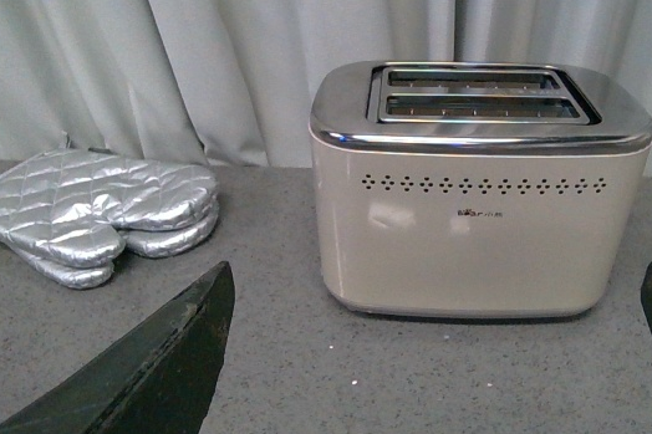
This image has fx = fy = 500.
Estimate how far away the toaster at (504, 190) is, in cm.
36.7
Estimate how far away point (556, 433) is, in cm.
34.3
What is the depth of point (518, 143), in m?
0.33
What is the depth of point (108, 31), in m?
0.54
